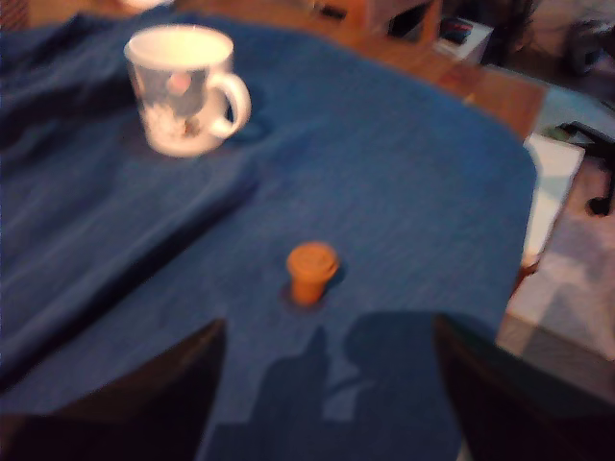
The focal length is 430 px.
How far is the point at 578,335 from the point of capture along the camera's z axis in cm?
128.5

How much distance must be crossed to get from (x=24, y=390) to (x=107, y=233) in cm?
11.2

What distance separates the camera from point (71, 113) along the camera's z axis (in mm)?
365

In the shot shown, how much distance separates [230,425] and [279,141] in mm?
251

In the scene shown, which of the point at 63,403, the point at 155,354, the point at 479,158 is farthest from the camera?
the point at 479,158

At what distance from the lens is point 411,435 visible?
22.1 cm

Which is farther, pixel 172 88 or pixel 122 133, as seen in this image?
pixel 122 133

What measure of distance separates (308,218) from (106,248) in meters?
0.143

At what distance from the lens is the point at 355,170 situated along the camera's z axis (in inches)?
15.17

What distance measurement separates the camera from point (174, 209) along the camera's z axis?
1.047 feet

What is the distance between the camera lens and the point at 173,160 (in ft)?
1.205

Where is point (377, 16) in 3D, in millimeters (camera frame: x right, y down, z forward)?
(117, -384, 768)

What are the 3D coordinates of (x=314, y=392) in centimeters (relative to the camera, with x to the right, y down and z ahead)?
(0.2, 8.4, 23.2)

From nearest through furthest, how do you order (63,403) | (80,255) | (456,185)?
(63,403) → (80,255) → (456,185)

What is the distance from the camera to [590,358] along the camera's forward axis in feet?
4.027

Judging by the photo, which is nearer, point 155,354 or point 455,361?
point 455,361

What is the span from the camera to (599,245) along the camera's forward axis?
1.617 metres

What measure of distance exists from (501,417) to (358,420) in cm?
14.8

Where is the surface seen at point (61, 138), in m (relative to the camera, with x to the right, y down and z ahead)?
(-0.205, -0.079, 0.360)

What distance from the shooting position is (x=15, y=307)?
0.806 feet

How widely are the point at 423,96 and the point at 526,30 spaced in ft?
10.646

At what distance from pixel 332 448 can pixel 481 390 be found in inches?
5.46

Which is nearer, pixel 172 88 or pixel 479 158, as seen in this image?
pixel 172 88
